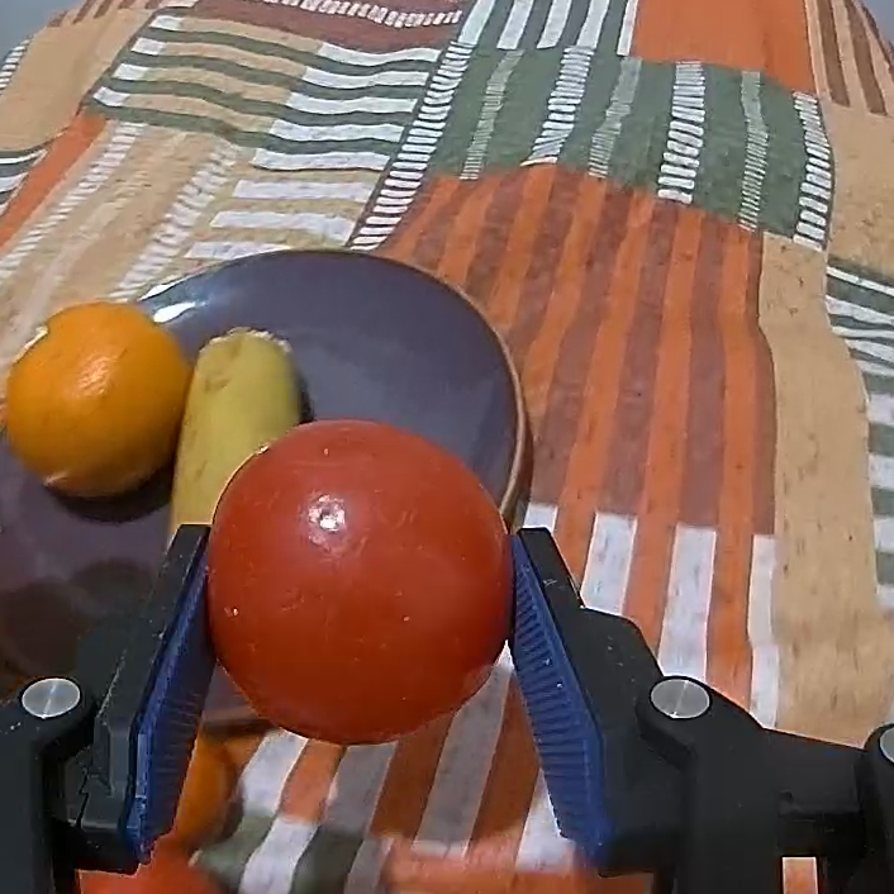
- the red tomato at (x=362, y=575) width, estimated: 4 cm.
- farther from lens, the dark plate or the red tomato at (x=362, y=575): The dark plate.
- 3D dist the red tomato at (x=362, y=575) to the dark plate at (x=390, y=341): 18 cm.
